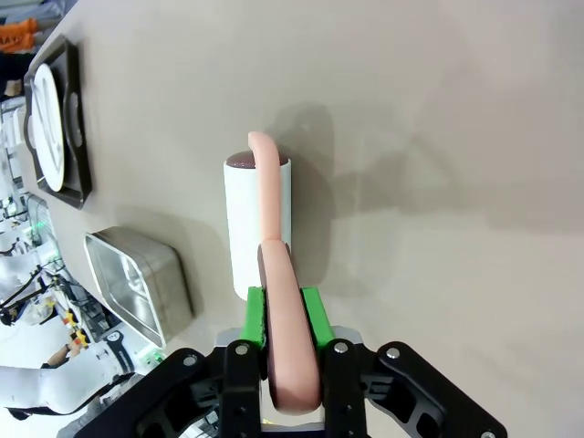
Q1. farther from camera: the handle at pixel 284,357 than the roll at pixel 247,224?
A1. no

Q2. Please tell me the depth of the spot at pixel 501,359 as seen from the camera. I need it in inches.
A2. 7.1 inches

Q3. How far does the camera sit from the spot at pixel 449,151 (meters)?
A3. 0.165 meters

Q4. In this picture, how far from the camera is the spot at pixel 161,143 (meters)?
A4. 0.312 meters

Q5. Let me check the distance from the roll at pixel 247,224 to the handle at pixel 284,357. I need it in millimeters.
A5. 112 millimeters

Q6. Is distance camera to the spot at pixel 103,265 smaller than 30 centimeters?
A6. no

